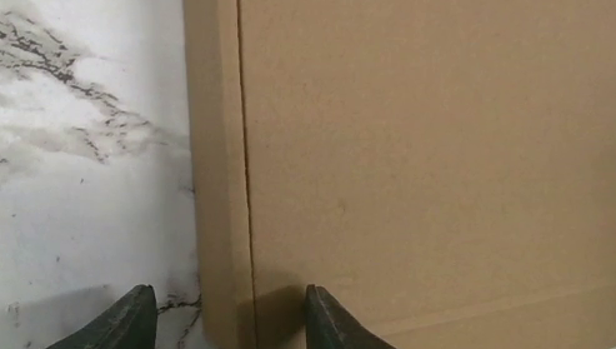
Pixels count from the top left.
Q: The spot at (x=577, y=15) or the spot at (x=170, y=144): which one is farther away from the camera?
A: the spot at (x=577, y=15)
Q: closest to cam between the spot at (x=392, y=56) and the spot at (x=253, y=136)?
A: the spot at (x=253, y=136)
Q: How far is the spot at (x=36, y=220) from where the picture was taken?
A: 14.2 centimetres
